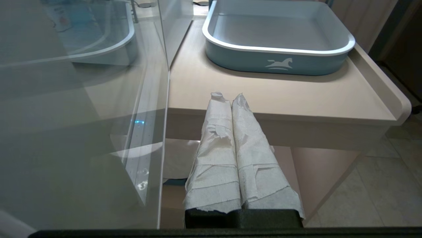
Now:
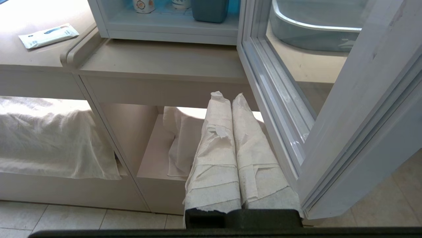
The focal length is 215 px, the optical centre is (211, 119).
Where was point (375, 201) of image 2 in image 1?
[348, 221]
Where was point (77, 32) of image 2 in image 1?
out of view
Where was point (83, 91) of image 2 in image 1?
out of view
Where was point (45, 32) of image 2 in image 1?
out of view
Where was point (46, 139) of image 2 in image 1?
out of view
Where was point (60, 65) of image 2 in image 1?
out of view
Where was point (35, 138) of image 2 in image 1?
out of view
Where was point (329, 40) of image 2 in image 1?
[252, 61]
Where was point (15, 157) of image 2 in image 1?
out of view
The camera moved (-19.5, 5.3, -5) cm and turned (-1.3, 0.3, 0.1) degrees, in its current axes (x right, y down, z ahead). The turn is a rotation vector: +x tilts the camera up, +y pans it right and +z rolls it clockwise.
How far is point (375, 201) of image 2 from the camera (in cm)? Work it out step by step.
Same point in image 1: (348, 221)
Lens distortion: small
Corrected for the turn = (348, 221) rotated by (1.3, -0.3, -0.1) degrees = (345, 215)
Shift in x = 345 - 375 = -30 px
Pixels from centre = 345 - 211 = 134 px
Depth = (focal length * move right - pixels from centre * move ahead) / shift = (215 * (-19.5) - 134 * (-5)) / (-30) = (-4192.5 - (-670)) / (-30) = -3522.5 / (-30) = 117.4 cm
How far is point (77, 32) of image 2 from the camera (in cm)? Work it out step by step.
Same point in image 1: out of view, so can't triangulate
Depth by eye: about 57.5 cm
